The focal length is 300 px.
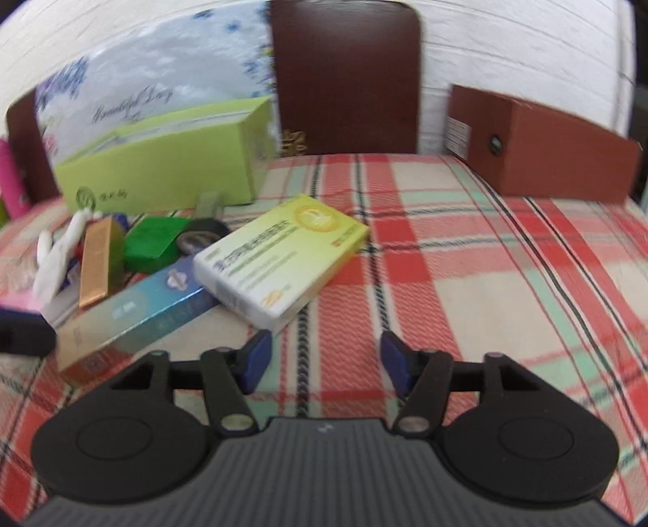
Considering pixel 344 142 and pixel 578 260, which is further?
pixel 344 142

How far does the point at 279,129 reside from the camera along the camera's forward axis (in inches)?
16.09

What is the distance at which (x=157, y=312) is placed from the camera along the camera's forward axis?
0.166 m

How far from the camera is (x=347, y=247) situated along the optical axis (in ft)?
0.687

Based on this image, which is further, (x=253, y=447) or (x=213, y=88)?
(x=213, y=88)

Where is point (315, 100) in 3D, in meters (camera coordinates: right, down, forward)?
(-0.013, -0.228, 0.384)

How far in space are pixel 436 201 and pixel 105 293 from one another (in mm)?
309

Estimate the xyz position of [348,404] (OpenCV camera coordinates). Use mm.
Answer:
(12, 72, 141)

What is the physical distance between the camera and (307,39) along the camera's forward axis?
0.330 m

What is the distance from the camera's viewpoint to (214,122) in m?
0.383

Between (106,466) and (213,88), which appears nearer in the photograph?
(106,466)

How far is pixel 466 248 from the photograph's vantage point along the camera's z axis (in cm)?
23.5

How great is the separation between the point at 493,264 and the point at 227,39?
428 millimetres

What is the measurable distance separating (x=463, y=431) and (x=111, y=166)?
372mm

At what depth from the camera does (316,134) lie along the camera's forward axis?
0.415 metres

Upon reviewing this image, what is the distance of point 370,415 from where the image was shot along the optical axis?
0.135m

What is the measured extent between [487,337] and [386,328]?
6.7cm

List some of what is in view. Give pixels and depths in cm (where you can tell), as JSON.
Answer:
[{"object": "pink bottle", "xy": [10, 183]}, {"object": "yellow medicine box", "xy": [284, 260], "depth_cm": 18.7}, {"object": "brown box", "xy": [539, 150], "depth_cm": 25.6}]
